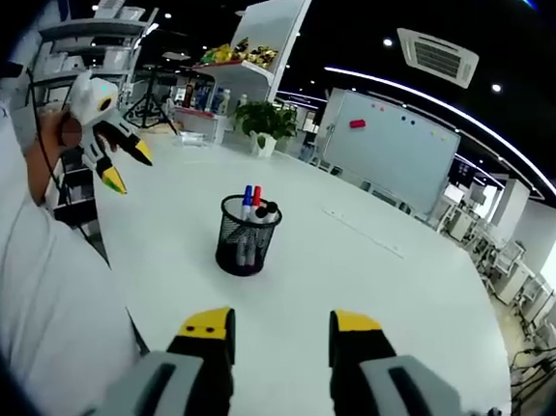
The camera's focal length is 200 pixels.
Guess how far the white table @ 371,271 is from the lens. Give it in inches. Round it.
16 inches
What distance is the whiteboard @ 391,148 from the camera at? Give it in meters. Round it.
1.17 meters
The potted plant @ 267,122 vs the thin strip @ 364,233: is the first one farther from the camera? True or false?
true
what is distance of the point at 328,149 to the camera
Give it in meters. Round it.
1.46 meters
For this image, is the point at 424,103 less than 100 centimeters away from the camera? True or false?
false
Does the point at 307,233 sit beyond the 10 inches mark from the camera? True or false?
true
